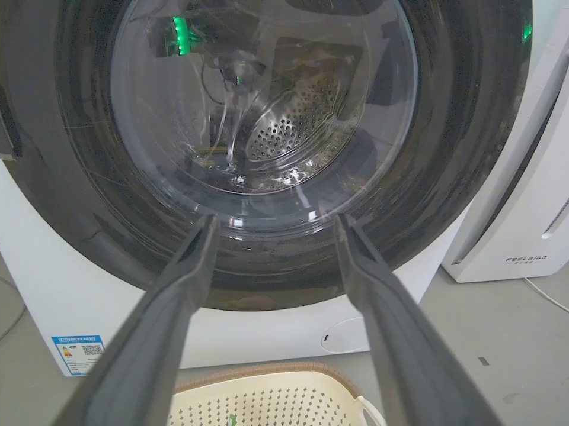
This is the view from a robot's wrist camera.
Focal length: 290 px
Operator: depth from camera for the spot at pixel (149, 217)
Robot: about 32.2 cm
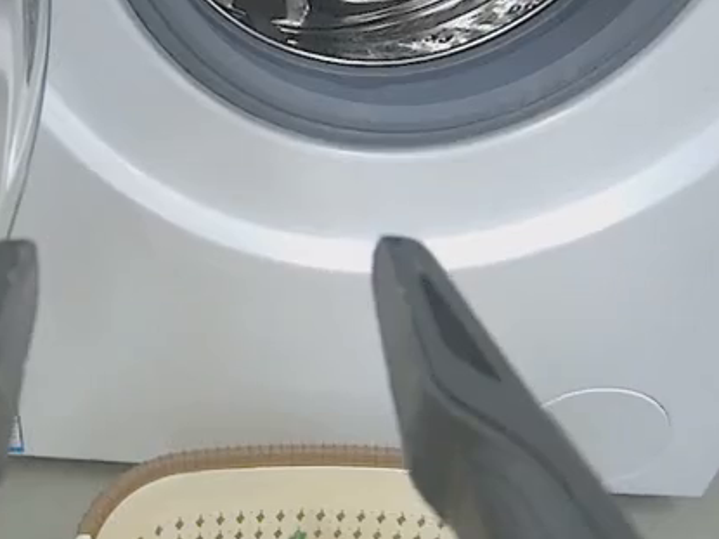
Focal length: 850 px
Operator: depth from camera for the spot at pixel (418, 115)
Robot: about 49.9 cm
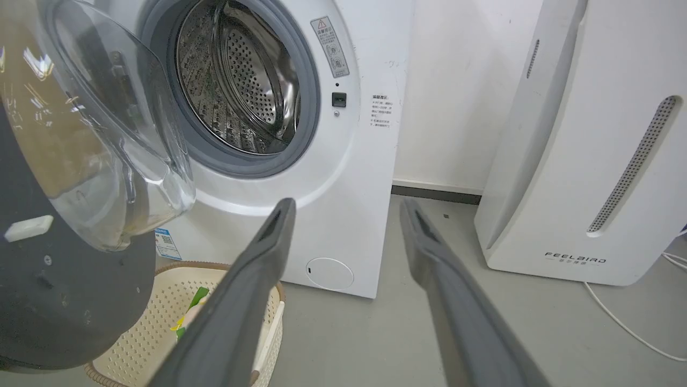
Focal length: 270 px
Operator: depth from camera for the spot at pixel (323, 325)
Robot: about 60.4 cm
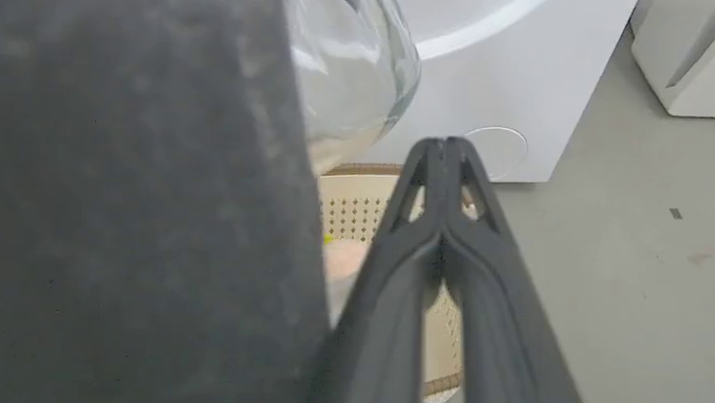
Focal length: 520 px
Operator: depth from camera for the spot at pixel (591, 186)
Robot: about 76.8 cm
